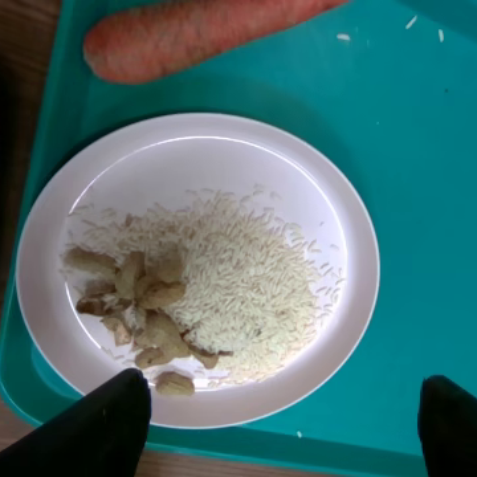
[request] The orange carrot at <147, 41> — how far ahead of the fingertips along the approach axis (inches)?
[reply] roughly 4.6 in
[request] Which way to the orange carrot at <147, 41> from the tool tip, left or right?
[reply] left
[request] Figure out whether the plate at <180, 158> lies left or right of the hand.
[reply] left
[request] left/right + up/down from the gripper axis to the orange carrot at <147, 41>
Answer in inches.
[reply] left by 2.1 in and up by 2.7 in
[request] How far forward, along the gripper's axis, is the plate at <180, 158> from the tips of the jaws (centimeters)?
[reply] roughly 13.8 cm
